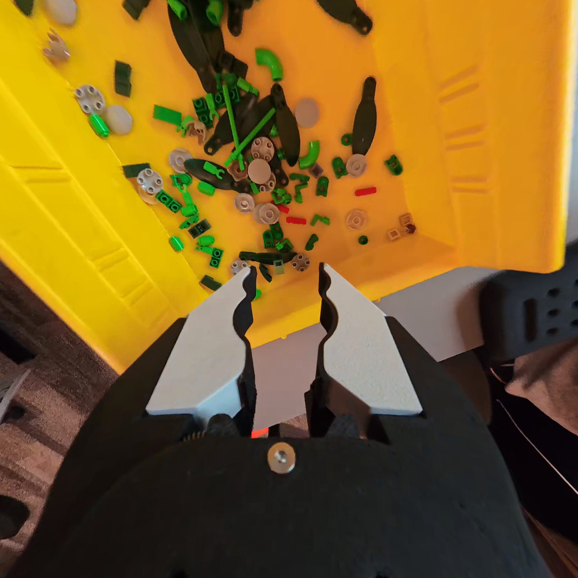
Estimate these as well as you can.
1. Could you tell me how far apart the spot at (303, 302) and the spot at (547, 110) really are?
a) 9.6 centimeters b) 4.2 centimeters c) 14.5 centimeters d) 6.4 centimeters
c) 14.5 centimeters
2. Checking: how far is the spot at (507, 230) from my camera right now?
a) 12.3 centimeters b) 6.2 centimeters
a) 12.3 centimeters
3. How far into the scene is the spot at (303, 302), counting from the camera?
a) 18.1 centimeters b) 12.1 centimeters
a) 18.1 centimeters
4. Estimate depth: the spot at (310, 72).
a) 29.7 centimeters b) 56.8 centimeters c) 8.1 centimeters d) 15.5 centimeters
d) 15.5 centimeters
